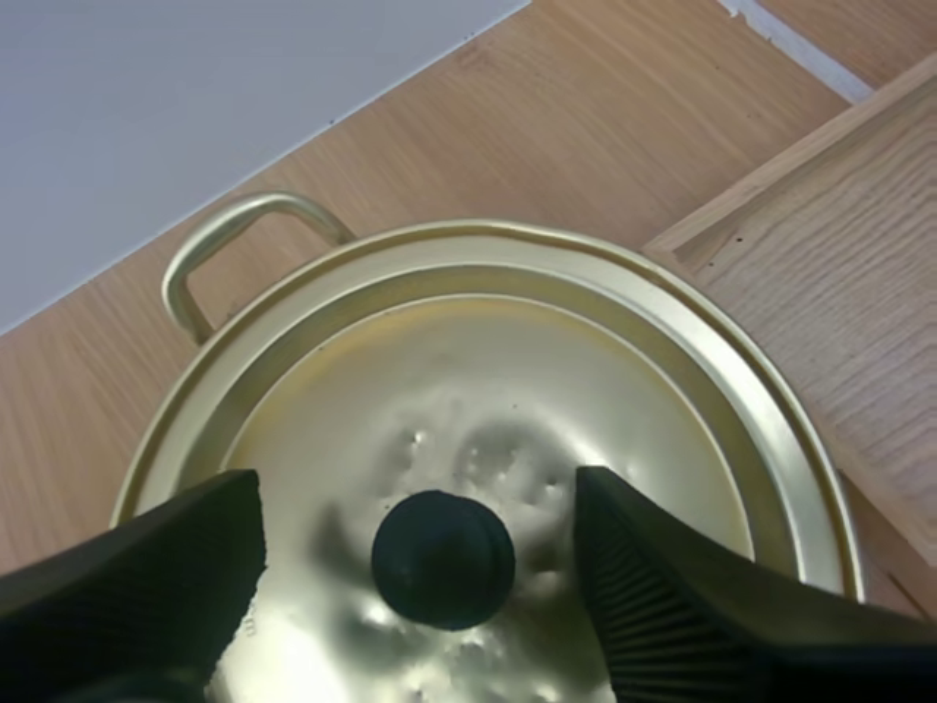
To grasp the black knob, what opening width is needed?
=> 0.030 m
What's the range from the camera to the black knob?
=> 0.105 m
